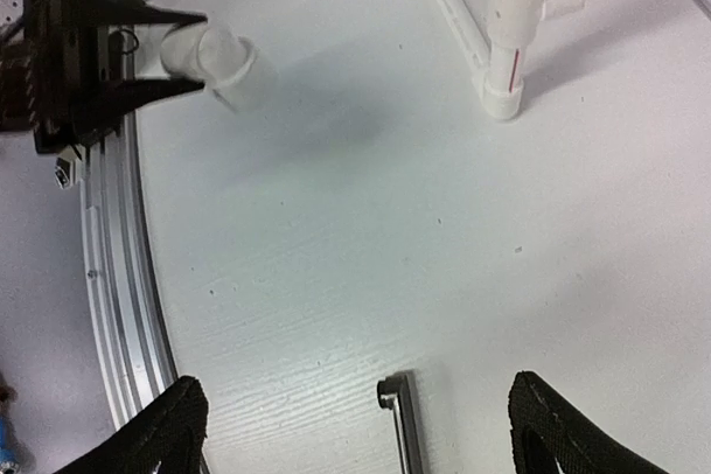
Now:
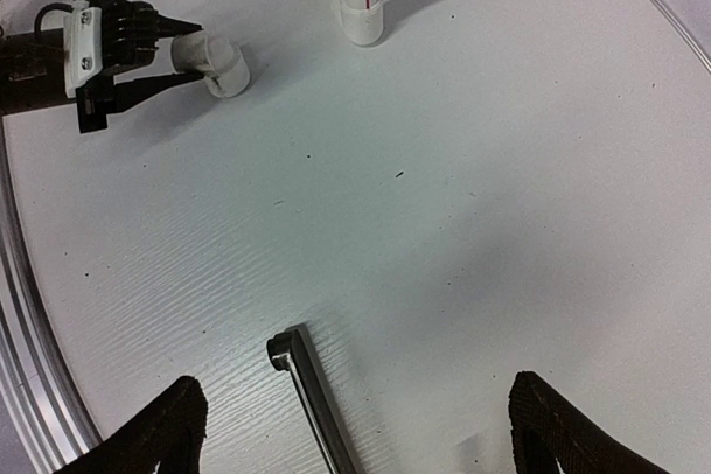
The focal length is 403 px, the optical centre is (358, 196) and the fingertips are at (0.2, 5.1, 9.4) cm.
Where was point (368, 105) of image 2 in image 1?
[499, 179]
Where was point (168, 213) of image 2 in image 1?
[299, 250]
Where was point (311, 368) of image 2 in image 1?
[411, 412]
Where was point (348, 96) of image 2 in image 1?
[481, 167]
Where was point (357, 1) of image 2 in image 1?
[502, 85]
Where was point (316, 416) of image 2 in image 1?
[407, 453]
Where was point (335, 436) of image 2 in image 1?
[419, 470]
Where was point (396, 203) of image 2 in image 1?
[512, 275]
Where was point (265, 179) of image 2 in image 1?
[396, 235]
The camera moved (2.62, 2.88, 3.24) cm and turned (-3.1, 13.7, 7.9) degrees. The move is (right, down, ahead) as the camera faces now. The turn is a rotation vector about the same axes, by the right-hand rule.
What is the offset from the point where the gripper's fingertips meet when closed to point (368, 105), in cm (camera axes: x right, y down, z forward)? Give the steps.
Same point in image 1: (499, 179)
Lens distortion: small
With the camera's turn undone = (499, 179) rotated by (3.1, -13.7, -7.9) degrees = (393, 147)
Parallax in y = 147 − 105 = 42 px
Pixels from centre = 147 − 196 = -49 px
Depth = (focal length × move down − pixels from centre × move ahead) / parallax = (403 × 2.88 − (-49) × 3.24) / 42 = (1160.64 − (-158.76)) / 42 = 1319.4 / 42 = 31.4 cm
Right of the camera = (x − centre x) × depth / focal length = (368 − 358) × 31.4 / 403 = 0.8 cm
Down from the camera = (y − centre y) × depth / focal length = (105 − 196) × 31.4 / 403 = -7.1 cm
Offset = (right, down, depth) − fingertips = (0.8, -7.1, 31.4) − (0.2, 5.1, 9.4) = (0.6, -12.2, 22.0) cm
Is that point where the fingertips would close? no
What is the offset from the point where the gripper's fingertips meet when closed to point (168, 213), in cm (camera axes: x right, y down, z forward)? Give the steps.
Same point in image 1: (299, 250)
Lens distortion: too large to triangulate
Depth ≈ 29.8 cm
Right of the camera ≈ -15.2 cm
Down from the camera ≈ 1.4 cm
Offset = (right, down, depth) − fingertips = (-15.2, 1.4, 29.8) − (0.2, 5.1, 9.4) = (-15.4, -3.7, 20.4) cm
Is that point where the fingertips would close? no
